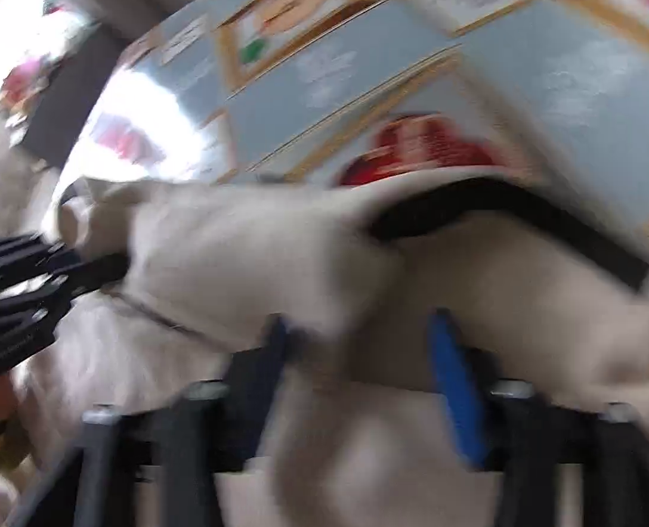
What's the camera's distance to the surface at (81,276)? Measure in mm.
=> Roughly 178 mm from the viewpoint.
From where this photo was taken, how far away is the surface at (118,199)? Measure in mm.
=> Roughly 195 mm from the viewpoint.
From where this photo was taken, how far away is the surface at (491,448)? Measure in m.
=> The depth is 0.06 m.
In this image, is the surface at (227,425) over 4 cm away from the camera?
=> yes
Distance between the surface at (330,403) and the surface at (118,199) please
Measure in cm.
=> Straight line: 17 cm.
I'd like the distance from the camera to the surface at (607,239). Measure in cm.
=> Somewhere near 10 cm.
